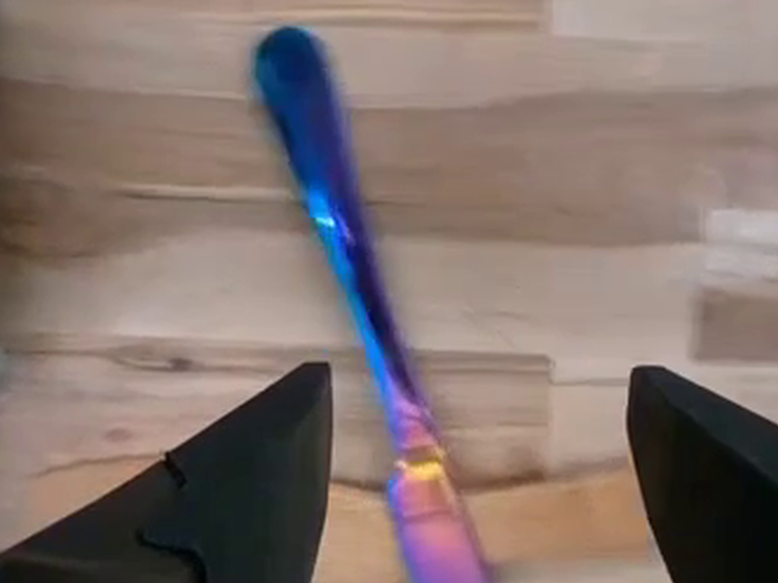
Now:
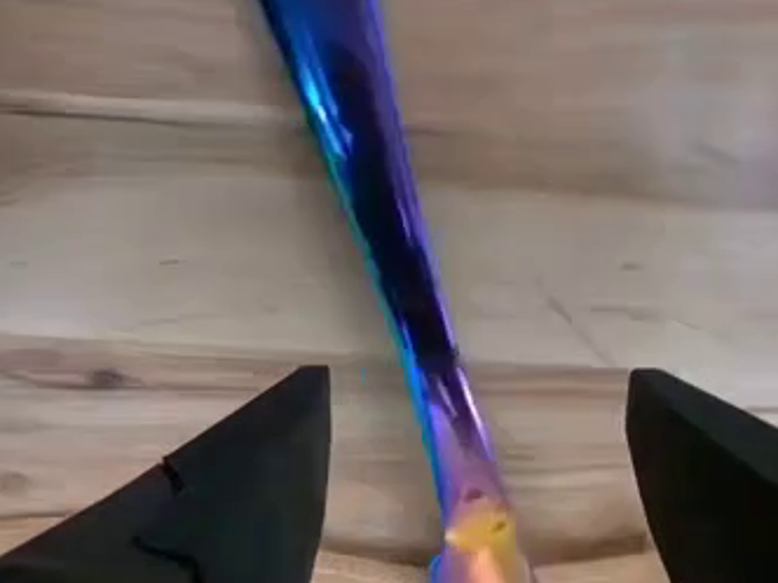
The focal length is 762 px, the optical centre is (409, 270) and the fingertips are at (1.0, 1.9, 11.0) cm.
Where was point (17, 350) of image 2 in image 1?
[127, 345]
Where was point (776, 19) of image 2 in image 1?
[594, 127]
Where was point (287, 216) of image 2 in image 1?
[292, 258]
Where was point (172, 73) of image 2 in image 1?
[221, 171]
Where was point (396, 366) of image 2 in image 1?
[364, 357]
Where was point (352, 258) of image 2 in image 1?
[336, 287]
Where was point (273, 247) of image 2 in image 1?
[284, 277]
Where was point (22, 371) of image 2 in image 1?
[129, 359]
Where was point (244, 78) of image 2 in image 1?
[264, 172]
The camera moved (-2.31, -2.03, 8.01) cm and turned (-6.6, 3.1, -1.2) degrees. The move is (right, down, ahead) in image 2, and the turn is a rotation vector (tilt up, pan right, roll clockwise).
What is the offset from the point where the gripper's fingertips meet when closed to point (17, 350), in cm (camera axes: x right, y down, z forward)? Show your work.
Same point in image 1: (127, 345)
Lens distortion: small
With the camera's turn undone = (127, 345) rotated by (6.6, -3.1, 1.2) degrees = (80, 251)
Disparity in y = 251 - 350 = -99 px
Pixels from centre = 251 - 270 = -19 px
Depth = (focal length · move down - pixels from centre · move ahead) / disparity = (762 · (-2.03) - (-19) · 8.01) / (-99) = (-1546.86 - (-152.19)) / (-99) = -1394.67 / (-99) = 14.1 cm
Right of the camera = (x - centre x) · depth / focal length = (17 - 409) · 14.1 / 762 = -7.3 cm
Down from the camera = (y - centre y) · depth / focal length = (350 - 270) · 14.1 / 762 = 1.5 cm
From the fingertips = (right, down, depth) - fingertips = (-7.3, 1.5, 14.1) - (1.0, 1.9, 11.0) = (-8.3, -0.4, 3.1) cm
Between the fingers? no
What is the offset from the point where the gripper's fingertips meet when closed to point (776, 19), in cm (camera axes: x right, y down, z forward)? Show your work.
Same point in image 1: (594, 127)
Lens distortion: small
With the camera's turn undone = (594, 127) rotated by (6.6, -3.1, 1.2) degrees = (559, 40)
Disparity in x = 559 - 776 = -217 px
Pixels from centre = 559 - 409 = 150 px
Depth = (focal length · move right - pixels from centre · move ahead) / disparity = (762 · (-2.31) - 150 · 8.01) / (-217) = (-1760.22 - 1201.5) / (-217) = -2961.72 / (-217) = 13.6 cm
Right of the camera = (x - centre x) · depth / focal length = (776 - 409) · 13.6 / 762 = 6.6 cm
Down from the camera = (y - centre y) · depth / focal length = (19 - 270) · 13.6 / 762 = -4.5 cm
From the fingertips = (right, down, depth) - fingertips = (6.6, -4.5, 13.6) - (1.0, 1.9, 11.0) = (5.6, -6.4, 2.6) cm
Between the fingers? no
